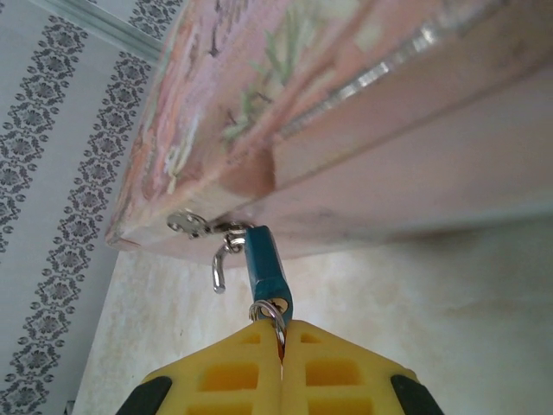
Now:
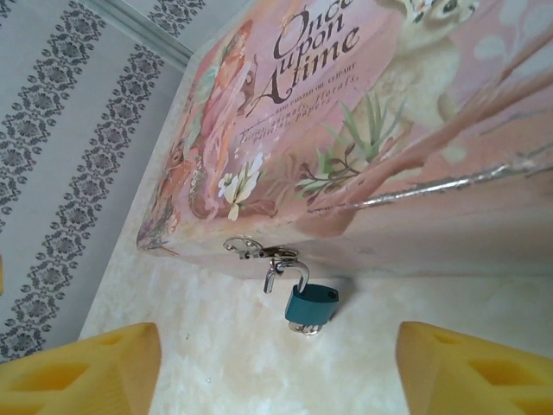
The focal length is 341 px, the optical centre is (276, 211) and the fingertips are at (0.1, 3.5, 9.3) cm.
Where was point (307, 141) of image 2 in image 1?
[233, 85]
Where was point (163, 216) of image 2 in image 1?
[124, 206]
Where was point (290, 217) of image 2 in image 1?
[213, 175]
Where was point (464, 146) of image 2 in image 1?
[377, 20]
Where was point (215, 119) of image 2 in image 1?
[168, 94]
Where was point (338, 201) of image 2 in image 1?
[253, 141]
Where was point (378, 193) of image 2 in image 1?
[291, 118]
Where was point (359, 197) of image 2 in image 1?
[272, 130]
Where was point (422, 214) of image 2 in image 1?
[349, 139]
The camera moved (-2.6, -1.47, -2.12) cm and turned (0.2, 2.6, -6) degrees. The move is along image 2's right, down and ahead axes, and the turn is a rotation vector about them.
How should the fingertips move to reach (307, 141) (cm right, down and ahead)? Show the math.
Same point in image 1: (233, 85)
Lens distortion: small
With the camera's turn undone = (233, 85) rotated by (-0.2, -2.6, 6) degrees = (231, 81)
Parallax in x = 231 - 307 = -76 px
Pixels from centre = 231 - 276 = -45 px
Depth = (focal length · move right - pixels from centre · move ahead) / parallax = (341 · (-2.6) - (-45) · (-2.12)) / (-76) = (-886.6 - 95.4) / (-76) = -982 / (-76) = 12.9 cm
Right of the camera = (x - centre x) · depth / focal length = (307 - 276) · 12.9 / 341 = 1.2 cm
Down from the camera = (y - centre y) · depth / focal length = (141 - 211) · 12.9 / 341 = -2.6 cm
From the fingertips = (right, down, depth) - fingertips = (1.2, -2.6, 12.9) - (0.1, 3.5, 9.3) = (1.1, -6.1, 3.6) cm
Between the fingers? no
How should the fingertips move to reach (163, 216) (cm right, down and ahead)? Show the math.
Same point in image 1: (124, 206)
Lens distortion: small
With the camera's turn undone = (124, 206) rotated by (-0.2, -2.6, 6) degrees = (106, 190)
Parallax in x = 106 - 163 = -57 px
Pixels from centre = 106 - 276 = -170 px
Depth = (focal length · move right - pixels from centre · move ahead) / parallax = (341 · (-2.6) - (-170) · (-2.12)) / (-57) = (-886.6 - 360.4) / (-57) = -1247 / (-57) = 21.9 cm
Right of the camera = (x - centre x) · depth / focal length = (163 - 276) · 21.9 / 341 = -7.3 cm
Down from the camera = (y - centre y) · depth / focal length = (216 - 211) · 21.9 / 341 = 0.3 cm
From the fingertips = (right, down, depth) - fingertips = (-7.3, 0.3, 21.9) - (0.1, 3.5, 9.3) = (-7.4, -3.2, 12.6) cm
Between the fingers? no
